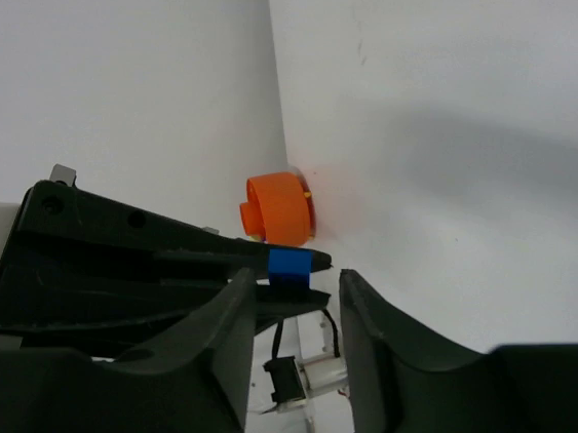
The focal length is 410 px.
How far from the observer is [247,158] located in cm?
88.7

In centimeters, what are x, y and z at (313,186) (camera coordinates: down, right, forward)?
(-5.2, 4.3, 69.4)

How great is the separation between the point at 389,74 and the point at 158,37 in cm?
53.8

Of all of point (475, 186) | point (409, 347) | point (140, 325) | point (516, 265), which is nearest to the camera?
point (409, 347)

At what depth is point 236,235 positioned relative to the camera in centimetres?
94.1

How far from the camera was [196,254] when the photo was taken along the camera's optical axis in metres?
0.165

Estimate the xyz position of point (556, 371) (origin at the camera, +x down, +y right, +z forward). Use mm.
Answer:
(13, 22, 32)

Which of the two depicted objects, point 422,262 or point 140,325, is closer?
point 140,325

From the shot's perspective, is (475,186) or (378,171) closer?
(475,186)

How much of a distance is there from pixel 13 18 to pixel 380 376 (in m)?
0.858

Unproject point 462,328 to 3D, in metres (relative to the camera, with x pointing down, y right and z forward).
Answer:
(0.102, 0.158, 0.360)

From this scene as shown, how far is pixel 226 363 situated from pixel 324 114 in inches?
20.52

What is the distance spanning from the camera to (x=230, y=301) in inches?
4.24

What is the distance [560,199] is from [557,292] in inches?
2.45

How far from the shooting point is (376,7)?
38.4 centimetres

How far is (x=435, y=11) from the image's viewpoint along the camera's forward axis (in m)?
0.305

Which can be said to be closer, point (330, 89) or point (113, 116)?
point (330, 89)

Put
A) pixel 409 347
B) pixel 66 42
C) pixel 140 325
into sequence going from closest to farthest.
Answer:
pixel 409 347
pixel 140 325
pixel 66 42

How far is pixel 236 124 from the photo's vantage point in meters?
0.854

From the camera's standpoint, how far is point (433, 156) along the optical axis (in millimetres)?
347

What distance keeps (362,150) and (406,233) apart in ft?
0.390

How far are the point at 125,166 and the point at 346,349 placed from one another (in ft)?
2.587

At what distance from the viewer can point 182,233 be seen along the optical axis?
16.9 cm
